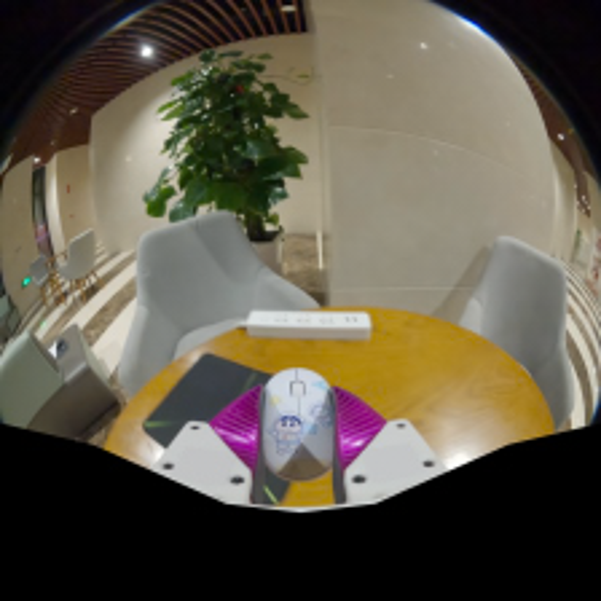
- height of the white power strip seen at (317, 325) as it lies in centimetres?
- about 2.9 cm
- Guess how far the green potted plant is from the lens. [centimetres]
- about 103.7 cm
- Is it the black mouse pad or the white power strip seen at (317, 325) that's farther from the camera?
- the white power strip
